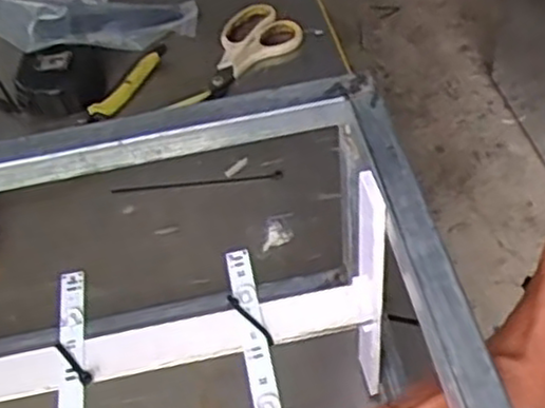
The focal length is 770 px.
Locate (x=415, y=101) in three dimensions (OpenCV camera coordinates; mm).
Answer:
(332, -238, 1779)

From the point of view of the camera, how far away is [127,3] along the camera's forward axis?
76.7 centimetres

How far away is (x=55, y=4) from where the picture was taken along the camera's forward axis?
0.724m

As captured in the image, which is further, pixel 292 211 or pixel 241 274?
pixel 292 211

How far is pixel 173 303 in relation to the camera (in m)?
0.569

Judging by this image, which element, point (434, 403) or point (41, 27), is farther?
point (41, 27)

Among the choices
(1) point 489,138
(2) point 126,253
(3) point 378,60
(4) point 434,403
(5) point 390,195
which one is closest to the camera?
(4) point 434,403

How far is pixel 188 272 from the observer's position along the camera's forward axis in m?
0.604

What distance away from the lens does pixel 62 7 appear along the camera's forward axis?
0.727 meters

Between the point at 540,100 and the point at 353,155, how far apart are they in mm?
1421

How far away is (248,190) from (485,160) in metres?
1.113

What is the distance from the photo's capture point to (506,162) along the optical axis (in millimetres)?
1633

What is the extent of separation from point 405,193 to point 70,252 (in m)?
0.332

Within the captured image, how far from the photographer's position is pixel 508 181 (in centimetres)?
159.7

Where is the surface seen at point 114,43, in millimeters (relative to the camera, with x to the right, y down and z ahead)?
(-154, -156, 754)

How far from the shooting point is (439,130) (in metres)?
1.708

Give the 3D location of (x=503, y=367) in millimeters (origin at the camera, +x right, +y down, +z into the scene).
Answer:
(103, 73, 343)

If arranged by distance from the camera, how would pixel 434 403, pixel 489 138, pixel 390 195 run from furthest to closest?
pixel 489 138, pixel 390 195, pixel 434 403

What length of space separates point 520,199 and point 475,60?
46.7 cm

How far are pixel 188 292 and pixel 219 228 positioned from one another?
0.213 ft

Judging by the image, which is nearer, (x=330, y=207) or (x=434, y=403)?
(x=434, y=403)

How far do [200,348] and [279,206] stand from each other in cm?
21.7

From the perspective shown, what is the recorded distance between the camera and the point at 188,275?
0.602 meters
